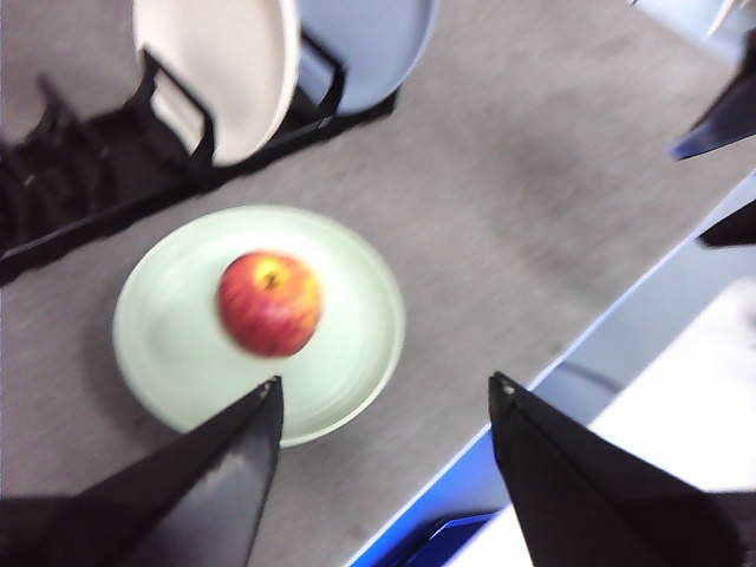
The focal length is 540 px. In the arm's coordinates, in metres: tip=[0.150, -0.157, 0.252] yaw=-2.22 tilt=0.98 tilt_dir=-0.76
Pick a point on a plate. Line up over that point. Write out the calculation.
Plate: pixel (164, 353)
Spot straight below the gripper: (320, 557)
Error right in the image ≈ -0.119 m
Error up in the image ≈ 0.126 m
Image right, in the arm's axes = (cos(yaw), sin(yaw)) = (cos(-2.22), sin(-2.22)) = (-0.605, -0.797)
Image up, in the arm's axes = (-sin(yaw), cos(yaw)) = (0.797, -0.605)
Move = error right × image right + error up × image up = -0.119 × (-0.605, -0.797) + 0.126 × (0.797, -0.605) = (0.172, 0.019) m
Goal = tip + move = (0.150, -0.157) + (0.172, 0.019) = (0.322, -0.138) m
Distance to move = √(0.172² + 0.019²) = 0.173 m
Lined up before moving (within 0.02 m)? 0.173 ≥ 0.02, so no
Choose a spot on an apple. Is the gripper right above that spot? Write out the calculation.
Apple: pixel (269, 304)
Spot straight below the gripper: (320, 557)
Error right in the image ≈ -0.047 m
Error up in the image ≈ 0.136 m
Image right, in the arm's axes = (cos(yaw), sin(yaw)) = (cos(-2.22), sin(-2.22)) = (-0.605, -0.797)
Image up, in the arm's axes = (-sin(yaw), cos(yaw)) = (0.797, -0.605)
Move = error right × image right + error up × image up = -0.047 × (-0.605, -0.797) + 0.136 × (0.797, -0.605) = (0.137, -0.045) m
Goal = tip + move = (0.150, -0.157) + (0.137, -0.045) = (0.287, -0.202) m
Distance to move = √(0.137² + (-0.045)²) = 0.144 m
Lined up (within 0.02 m)? 0.144 ≥ 0.02, so no
